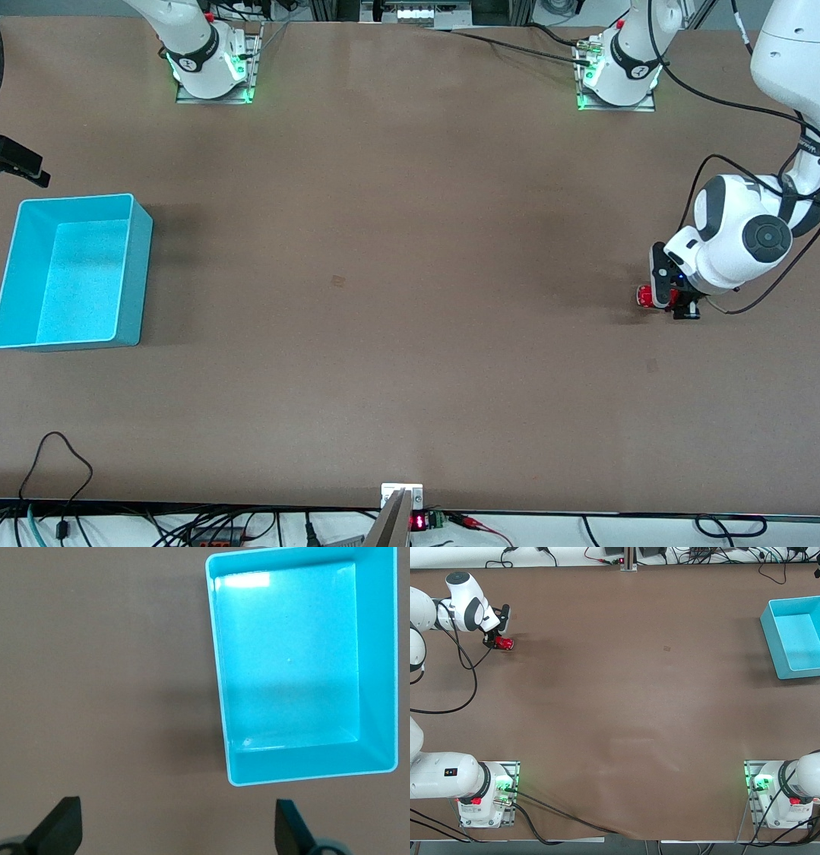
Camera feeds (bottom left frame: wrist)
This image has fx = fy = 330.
The blue box at 376,652 closer than the spot at pixel 122,833? Format: JSON Answer: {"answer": true}
Please tell me the depth of the spot at pixel 290,698 as seen from the camera. In millimeters, please. Format: JSON Answer: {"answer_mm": 547}
Which has more distance from the camera: the spot at pixel 296,767 or the spot at pixel 281,823? Format: JSON Answer: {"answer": "spot at pixel 296,767"}
Which object has the greater depth, the spot at pixel 324,562 or the spot at pixel 227,840? Format: JSON Answer: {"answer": "spot at pixel 227,840"}
I want to know how far the spot at pixel 253,776 is from the camera. In millimeters, please. Format: JSON Answer: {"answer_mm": 490}
Between the spot at pixel 253,776 and the blue box at 376,652, what's the distance, in millimeters? Format: JSON Answer: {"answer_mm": 255}
What distance separates the spot at pixel 227,840 from the spot at pixel 281,823, in millimeters? Format: JSON Answer: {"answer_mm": 508}
